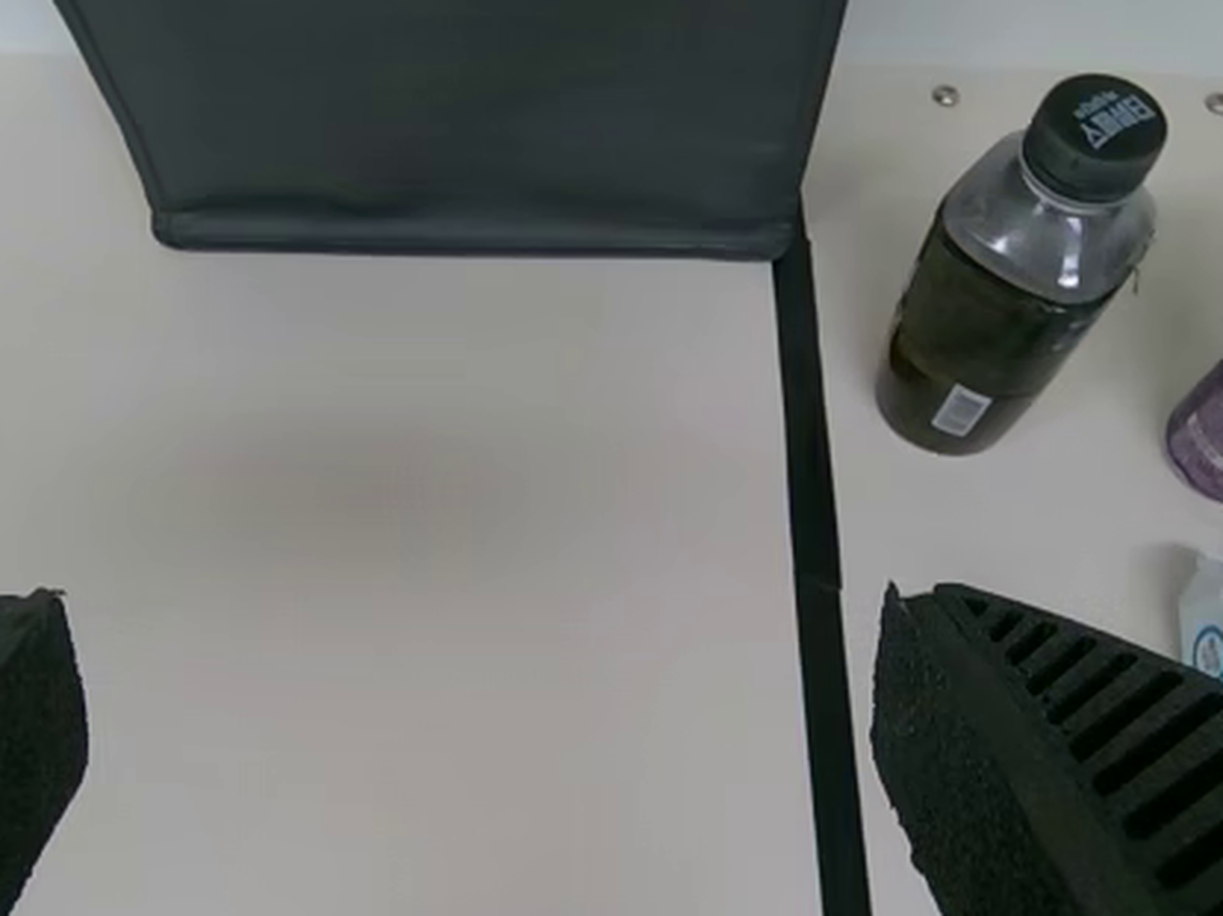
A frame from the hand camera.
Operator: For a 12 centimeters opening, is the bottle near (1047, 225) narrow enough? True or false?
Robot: true
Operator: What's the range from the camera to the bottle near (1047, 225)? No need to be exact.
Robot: around 39 centimeters
